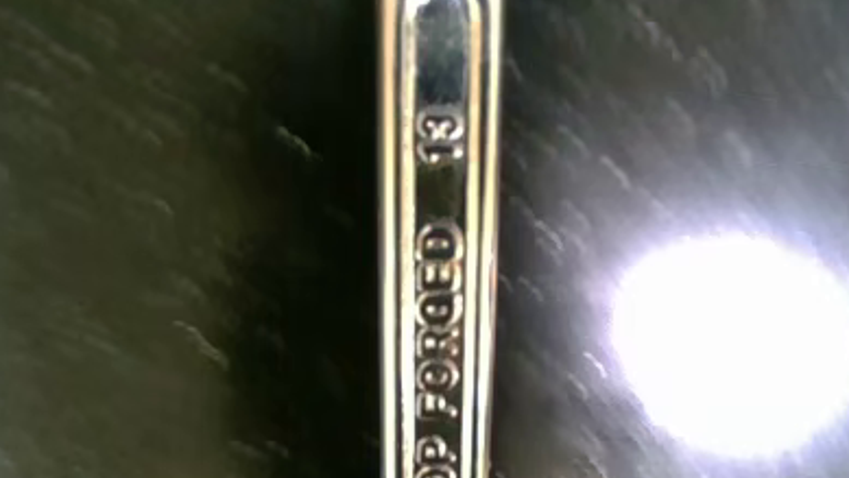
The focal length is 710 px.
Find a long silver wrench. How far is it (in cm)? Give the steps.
Pixel: (424, 424)
Edge pixels: (383, 344), (492, 344)
Size in the image = 492 - 383 = 109 px
True size ≈ 1.2 cm
Distance from the camera = focal length × true size / size in the image = 710 × 1.2 / 109 = 7.8 cm
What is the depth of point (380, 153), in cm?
7.4
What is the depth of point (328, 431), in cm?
8.7
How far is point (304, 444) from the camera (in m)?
0.087
